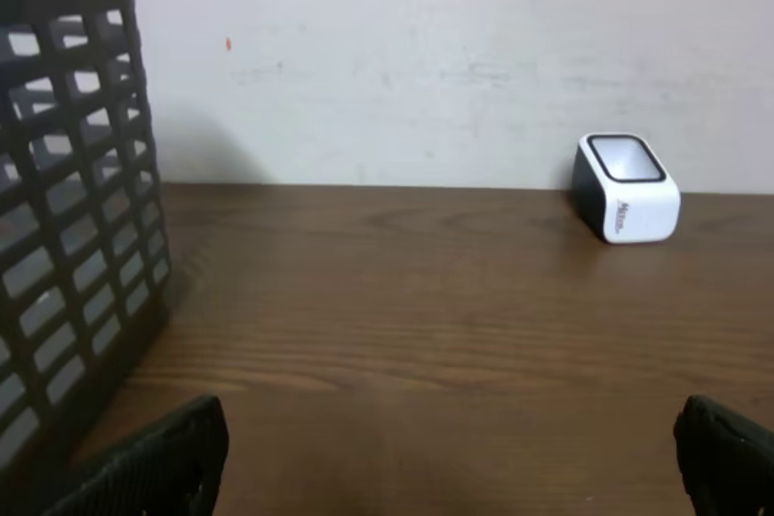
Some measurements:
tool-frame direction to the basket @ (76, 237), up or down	down
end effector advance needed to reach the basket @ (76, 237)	14.9cm
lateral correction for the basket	19.2cm to the left
